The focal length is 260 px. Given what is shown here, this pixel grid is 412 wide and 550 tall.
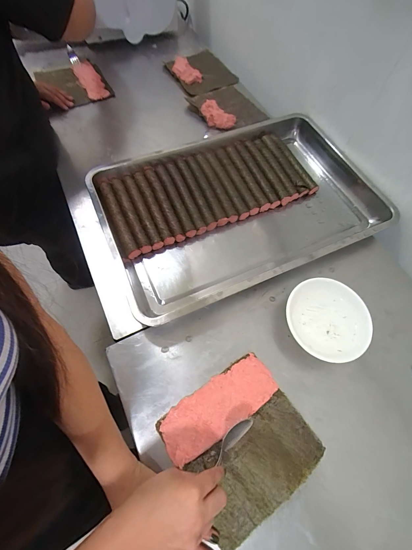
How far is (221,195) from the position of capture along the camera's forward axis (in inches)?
22.49

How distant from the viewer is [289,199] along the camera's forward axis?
1.900 feet

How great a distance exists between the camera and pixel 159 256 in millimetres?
531

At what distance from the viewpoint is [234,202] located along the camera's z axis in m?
0.564

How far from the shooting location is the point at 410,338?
1.558 feet

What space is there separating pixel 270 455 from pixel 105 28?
4.076 ft

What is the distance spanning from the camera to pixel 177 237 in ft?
1.716

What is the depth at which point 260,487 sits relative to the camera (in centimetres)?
36.3

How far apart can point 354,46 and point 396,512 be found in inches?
27.55

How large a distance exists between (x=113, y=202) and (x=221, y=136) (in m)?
0.304

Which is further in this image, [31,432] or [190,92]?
[190,92]

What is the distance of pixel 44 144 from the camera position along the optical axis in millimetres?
569

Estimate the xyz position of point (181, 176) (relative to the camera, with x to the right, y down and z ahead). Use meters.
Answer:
(-0.057, -0.226, 0.590)

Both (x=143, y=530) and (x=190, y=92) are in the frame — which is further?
(x=190, y=92)

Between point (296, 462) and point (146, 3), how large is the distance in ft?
4.056

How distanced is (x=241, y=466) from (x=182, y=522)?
0.144m

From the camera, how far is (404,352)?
463 millimetres

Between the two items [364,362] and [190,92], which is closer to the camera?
[364,362]

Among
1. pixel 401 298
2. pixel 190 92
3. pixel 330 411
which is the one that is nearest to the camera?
pixel 330 411

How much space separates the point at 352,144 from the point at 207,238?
607 millimetres

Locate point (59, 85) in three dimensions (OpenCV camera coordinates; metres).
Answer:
(-0.441, -0.569, 0.768)

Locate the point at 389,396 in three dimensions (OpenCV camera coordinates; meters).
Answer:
(0.308, 0.204, 0.430)

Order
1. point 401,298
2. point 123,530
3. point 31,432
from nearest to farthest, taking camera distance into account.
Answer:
point 123,530 → point 31,432 → point 401,298
